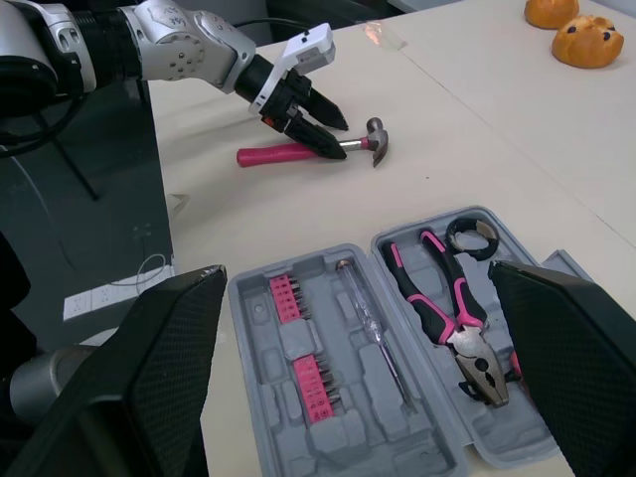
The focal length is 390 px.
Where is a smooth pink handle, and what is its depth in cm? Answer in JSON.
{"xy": [285, 153], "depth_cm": 46.3}
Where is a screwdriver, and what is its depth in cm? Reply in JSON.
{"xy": [372, 325], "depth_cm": 30.7}
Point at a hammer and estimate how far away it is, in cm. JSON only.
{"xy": [376, 143], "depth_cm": 46.1}
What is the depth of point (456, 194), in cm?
41.8
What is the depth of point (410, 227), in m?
0.366
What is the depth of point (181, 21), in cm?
34.6
